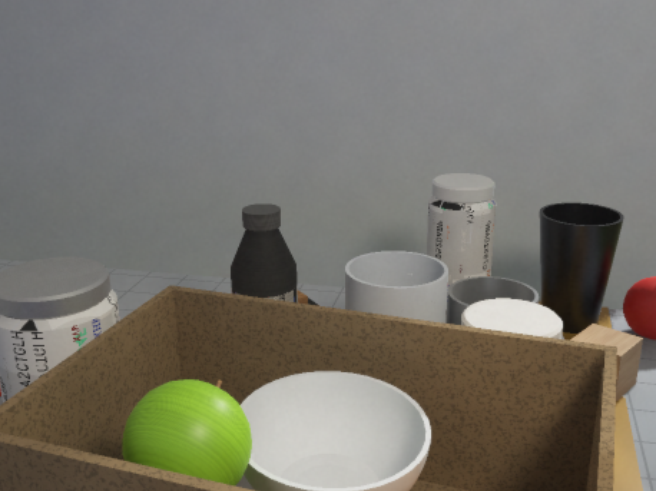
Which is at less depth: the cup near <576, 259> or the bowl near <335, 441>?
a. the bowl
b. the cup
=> a.
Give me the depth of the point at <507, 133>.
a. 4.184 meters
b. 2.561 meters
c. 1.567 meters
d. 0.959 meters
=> d.
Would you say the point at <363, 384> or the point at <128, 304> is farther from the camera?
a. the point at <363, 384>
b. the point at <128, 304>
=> b.
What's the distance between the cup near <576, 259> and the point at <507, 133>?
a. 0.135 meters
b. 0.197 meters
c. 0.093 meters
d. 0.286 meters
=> d.
